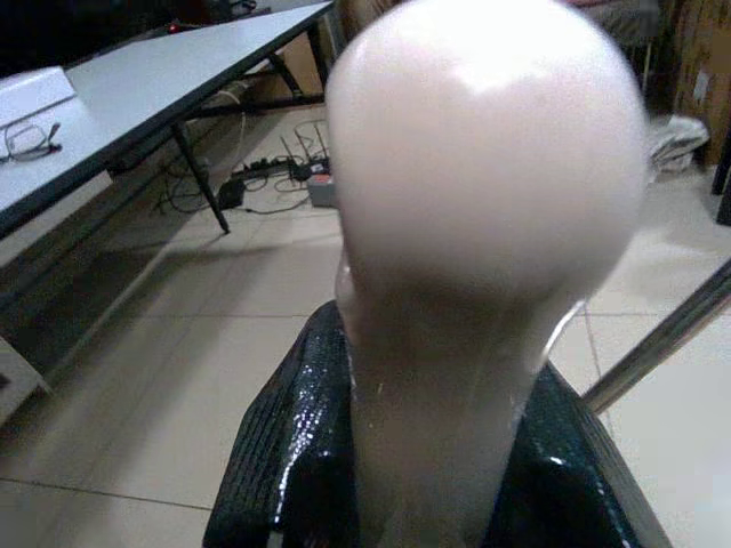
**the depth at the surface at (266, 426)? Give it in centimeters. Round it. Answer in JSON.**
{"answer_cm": 6}

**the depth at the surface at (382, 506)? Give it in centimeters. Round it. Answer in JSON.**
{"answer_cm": 6}

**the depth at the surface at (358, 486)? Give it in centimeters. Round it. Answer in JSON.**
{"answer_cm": 6}

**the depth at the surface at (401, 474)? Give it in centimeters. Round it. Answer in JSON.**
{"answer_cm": 6}

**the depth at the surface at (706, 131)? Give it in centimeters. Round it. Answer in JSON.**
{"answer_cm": 128}

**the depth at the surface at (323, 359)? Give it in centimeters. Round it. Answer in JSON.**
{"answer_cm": 6}

